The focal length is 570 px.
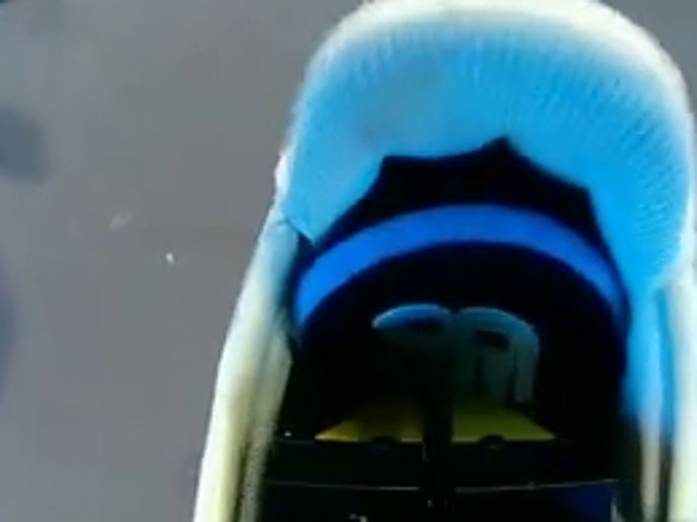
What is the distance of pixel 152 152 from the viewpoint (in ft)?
0.58

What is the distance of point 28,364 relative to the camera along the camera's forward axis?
0.560 feet

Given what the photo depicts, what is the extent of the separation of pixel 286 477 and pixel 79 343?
0.12m

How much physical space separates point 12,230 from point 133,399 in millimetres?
76

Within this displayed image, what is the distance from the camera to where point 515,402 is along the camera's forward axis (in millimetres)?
101

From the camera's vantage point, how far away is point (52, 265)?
0.575 feet

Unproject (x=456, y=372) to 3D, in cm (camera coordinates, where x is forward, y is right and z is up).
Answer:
(10.0, 1.9, -2.1)

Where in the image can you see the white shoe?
(469, 130)

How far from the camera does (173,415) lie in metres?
0.16

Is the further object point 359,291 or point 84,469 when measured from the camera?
point 84,469

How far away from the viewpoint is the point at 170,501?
159 millimetres

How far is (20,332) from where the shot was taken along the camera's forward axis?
17.3 centimetres

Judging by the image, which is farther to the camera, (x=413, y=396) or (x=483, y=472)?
(x=413, y=396)

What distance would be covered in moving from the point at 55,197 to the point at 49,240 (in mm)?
15

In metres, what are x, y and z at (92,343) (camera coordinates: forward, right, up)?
(0.169, -0.083, -0.029)

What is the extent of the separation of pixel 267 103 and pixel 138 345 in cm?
8.7

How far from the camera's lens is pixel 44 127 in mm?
184

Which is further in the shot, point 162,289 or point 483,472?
point 162,289
